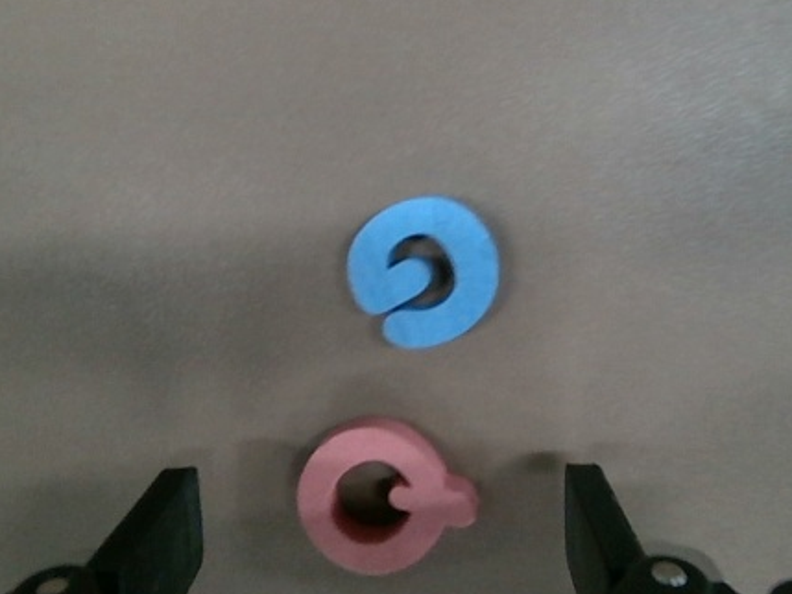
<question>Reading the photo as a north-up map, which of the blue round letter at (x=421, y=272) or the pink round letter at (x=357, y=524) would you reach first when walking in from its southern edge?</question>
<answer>the pink round letter</answer>
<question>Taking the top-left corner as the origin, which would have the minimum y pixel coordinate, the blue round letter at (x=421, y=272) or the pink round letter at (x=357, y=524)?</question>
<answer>the blue round letter</answer>
